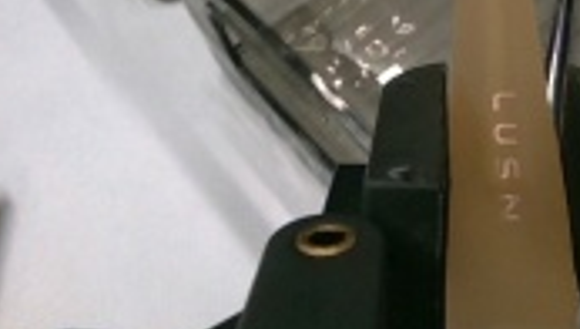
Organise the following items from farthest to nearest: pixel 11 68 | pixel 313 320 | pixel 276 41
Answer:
pixel 11 68
pixel 276 41
pixel 313 320

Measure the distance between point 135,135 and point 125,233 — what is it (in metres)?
0.034

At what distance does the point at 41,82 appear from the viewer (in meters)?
0.273

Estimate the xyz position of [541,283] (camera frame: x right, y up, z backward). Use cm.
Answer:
(2.8, -1.3, -8.0)

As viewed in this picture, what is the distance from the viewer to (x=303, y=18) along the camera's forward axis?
0.842ft

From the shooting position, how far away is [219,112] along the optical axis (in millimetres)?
246

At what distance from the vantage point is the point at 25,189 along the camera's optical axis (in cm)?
25.2

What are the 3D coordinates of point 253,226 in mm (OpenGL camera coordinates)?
(-10, -18, -222)

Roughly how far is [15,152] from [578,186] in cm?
21.4

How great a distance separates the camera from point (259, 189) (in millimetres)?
228

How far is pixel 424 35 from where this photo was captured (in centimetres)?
24.0

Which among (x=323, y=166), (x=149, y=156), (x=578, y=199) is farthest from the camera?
(x=149, y=156)

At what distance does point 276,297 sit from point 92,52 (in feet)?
0.744

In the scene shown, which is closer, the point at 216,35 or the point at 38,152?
the point at 216,35

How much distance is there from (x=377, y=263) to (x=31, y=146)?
0.214m

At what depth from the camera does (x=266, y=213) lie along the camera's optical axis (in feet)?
0.733

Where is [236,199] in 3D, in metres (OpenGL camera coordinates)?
(-0.015, -0.010, -0.229)

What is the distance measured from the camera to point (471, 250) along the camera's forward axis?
83mm

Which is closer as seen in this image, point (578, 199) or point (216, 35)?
point (578, 199)

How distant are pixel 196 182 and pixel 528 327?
16.7cm

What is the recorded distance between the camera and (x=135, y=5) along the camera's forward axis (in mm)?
280

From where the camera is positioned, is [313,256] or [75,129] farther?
[75,129]

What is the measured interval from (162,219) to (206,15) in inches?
2.62
